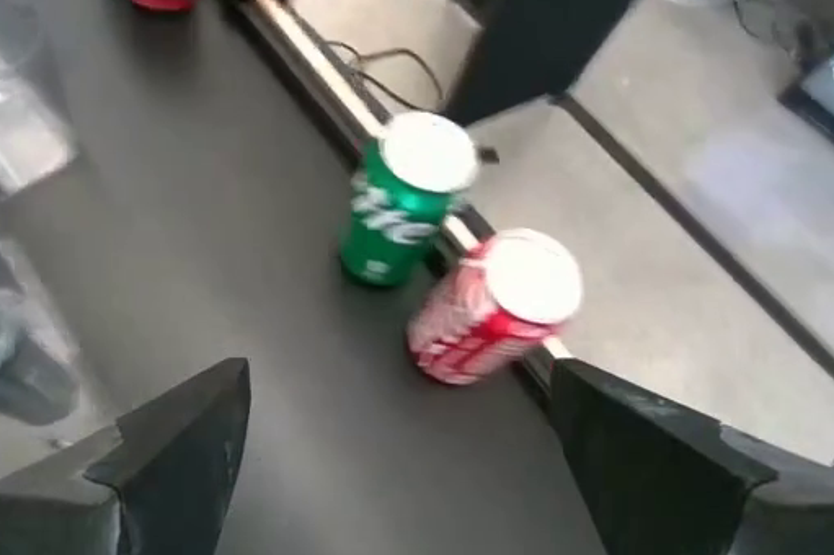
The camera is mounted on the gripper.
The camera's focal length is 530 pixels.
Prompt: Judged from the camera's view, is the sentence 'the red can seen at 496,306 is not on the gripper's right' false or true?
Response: false

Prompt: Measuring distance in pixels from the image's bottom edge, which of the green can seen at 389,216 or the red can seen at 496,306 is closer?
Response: the red can

